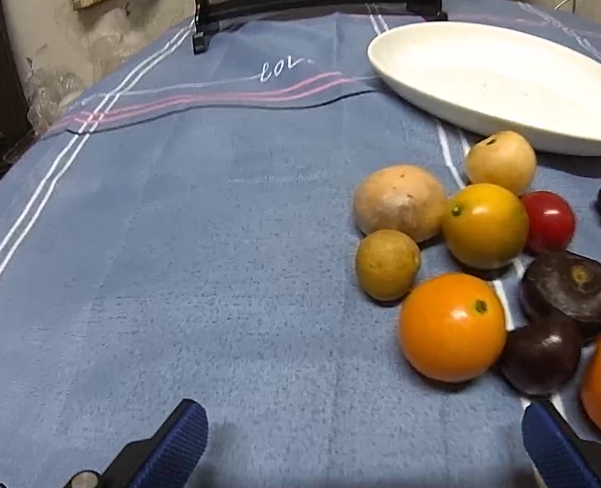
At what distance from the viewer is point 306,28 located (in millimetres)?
450

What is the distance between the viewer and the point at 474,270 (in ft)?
0.530

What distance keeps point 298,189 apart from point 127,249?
0.335ft

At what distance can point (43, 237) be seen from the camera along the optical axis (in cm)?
22.5

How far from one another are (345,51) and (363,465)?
0.389 m

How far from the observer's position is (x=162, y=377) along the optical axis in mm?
144

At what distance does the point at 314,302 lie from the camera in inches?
6.33

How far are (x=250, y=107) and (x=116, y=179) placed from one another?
118 millimetres

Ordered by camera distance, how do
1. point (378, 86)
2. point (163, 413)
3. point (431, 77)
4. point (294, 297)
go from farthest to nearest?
point (431, 77) → point (378, 86) → point (294, 297) → point (163, 413)

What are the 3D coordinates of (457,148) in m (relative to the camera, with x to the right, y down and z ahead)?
(0.097, -0.063, 0.227)

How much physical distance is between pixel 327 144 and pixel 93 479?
0.223 meters

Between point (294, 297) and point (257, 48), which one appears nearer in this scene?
point (294, 297)

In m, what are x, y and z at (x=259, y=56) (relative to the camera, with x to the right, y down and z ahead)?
(-0.052, -0.207, 0.392)

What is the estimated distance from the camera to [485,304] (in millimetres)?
109

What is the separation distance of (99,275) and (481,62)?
37.8 centimetres

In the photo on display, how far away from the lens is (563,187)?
0.642 ft

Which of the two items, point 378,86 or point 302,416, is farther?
point 378,86

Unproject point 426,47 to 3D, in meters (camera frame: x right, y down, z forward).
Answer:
(0.118, -0.204, 0.343)

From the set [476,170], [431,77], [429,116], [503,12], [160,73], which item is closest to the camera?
[476,170]

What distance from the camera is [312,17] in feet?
1.714

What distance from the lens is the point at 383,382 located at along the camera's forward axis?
130 millimetres

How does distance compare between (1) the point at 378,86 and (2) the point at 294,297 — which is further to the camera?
(1) the point at 378,86
